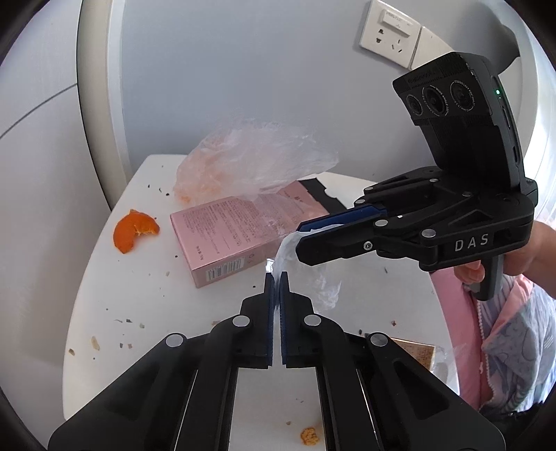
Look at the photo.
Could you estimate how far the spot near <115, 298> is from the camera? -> It's 12.7 centimeters away.
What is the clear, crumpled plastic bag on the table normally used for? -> It is normally used for holding or wrapping items.
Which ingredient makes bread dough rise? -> Yeast.
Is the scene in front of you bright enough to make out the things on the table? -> Yes, the scene is well lit and the things on the table are easy to make out.
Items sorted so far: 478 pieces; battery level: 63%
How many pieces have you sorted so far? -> I have sorted 478 pieces so far.
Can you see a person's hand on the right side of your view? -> Yes, there is.
